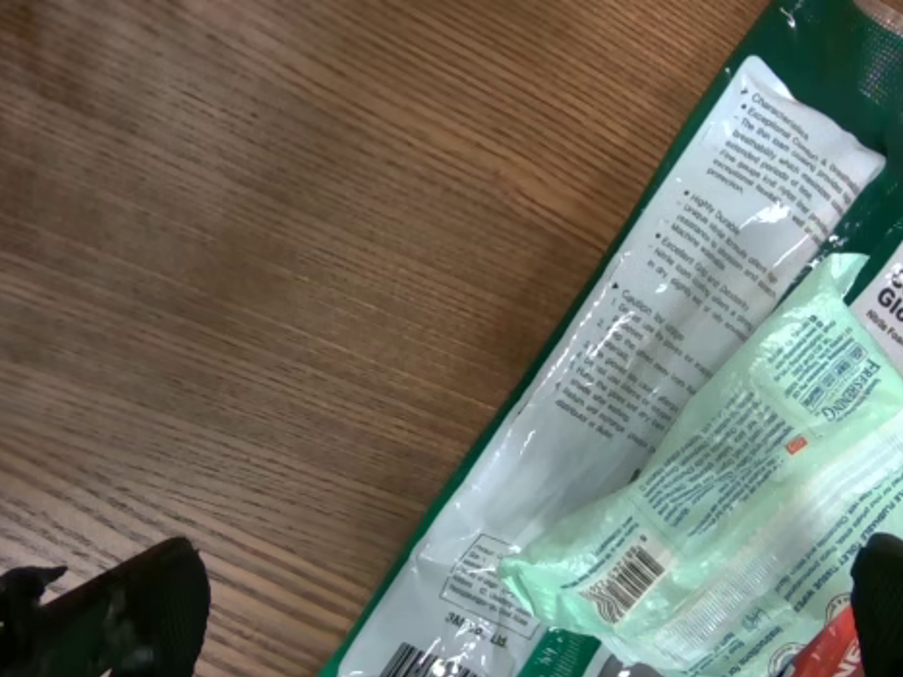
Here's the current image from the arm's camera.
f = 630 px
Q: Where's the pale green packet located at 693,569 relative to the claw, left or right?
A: right
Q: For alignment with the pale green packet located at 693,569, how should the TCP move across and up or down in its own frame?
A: right: 4.2 centimeters, down: 5.1 centimeters
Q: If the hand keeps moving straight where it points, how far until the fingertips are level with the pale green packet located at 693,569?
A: 5.1 centimeters
